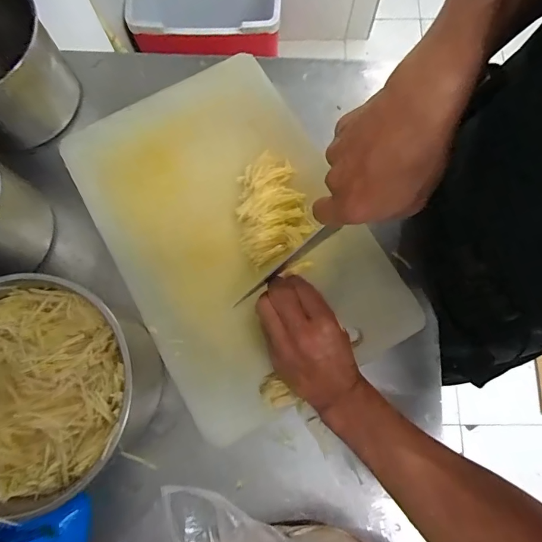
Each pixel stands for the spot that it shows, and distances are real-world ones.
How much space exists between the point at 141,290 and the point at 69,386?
0.128 metres

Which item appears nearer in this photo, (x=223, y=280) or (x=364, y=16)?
(x=223, y=280)

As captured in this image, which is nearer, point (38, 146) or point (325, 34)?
point (38, 146)

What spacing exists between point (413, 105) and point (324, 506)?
35.9cm

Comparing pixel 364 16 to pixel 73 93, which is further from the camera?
pixel 364 16

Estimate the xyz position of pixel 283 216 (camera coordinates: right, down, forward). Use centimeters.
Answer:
(1.4, -5.9, 41.7)

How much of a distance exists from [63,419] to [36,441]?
0.027 meters

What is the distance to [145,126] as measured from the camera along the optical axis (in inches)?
18.29

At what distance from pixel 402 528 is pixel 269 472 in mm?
138

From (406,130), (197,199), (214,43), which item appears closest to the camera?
(406,130)

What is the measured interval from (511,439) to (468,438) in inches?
5.02

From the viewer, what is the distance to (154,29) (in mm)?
1141

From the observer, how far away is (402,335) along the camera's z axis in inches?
16.07

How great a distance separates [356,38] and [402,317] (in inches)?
57.93

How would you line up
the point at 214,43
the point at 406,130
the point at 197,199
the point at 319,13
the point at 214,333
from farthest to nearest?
1. the point at 319,13
2. the point at 214,43
3. the point at 197,199
4. the point at 214,333
5. the point at 406,130

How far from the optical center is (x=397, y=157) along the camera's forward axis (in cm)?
26.0

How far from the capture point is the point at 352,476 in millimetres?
383

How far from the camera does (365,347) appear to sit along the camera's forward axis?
410 mm

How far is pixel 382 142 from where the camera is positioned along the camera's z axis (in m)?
0.261

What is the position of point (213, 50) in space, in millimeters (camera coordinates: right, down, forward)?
(-174, -662, 1162)

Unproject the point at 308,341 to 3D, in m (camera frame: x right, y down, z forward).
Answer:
(0.033, 0.061, 0.337)

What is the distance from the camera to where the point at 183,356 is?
39.8 cm

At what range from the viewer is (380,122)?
25.9 cm
